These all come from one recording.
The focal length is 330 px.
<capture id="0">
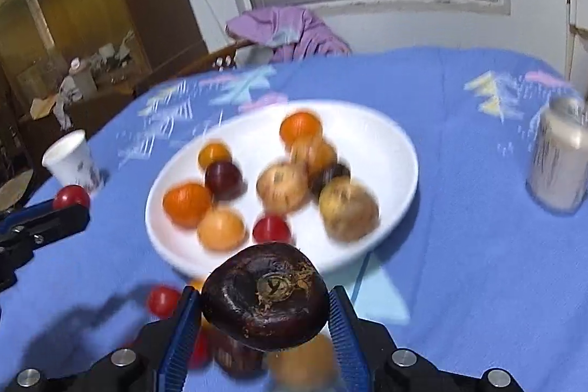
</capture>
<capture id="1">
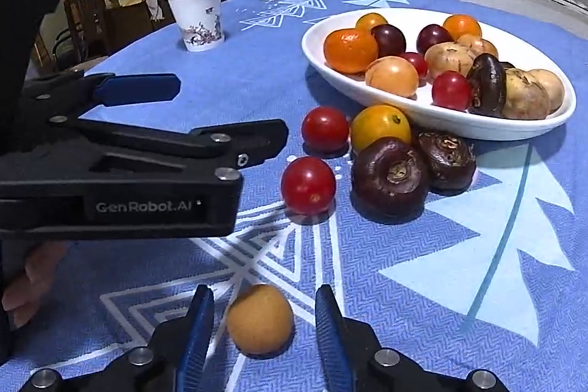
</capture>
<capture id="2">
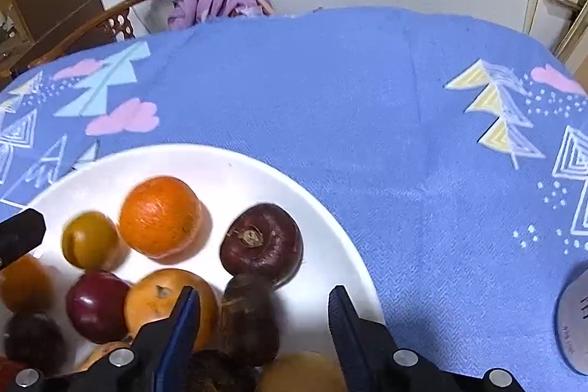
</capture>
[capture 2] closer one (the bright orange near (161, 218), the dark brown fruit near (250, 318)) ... the dark brown fruit
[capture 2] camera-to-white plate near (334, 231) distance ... 152mm
